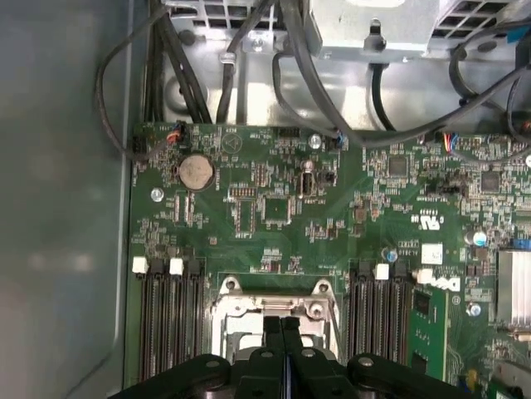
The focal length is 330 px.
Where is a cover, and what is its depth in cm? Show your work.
Location: (241, 305)
Endpoints: (211, 318), (339, 316)
Apparent span = √((339 - 211)² + (318 - 316)²) = 128 px
Physical span ≈ 7.6 cm
Distance from the camera = focal length × physical span / apparent span = 330 × 7.6 / 128 = 19.6 cm
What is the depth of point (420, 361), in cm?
18.0
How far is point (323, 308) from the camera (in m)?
0.19
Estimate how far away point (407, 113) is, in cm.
21.6
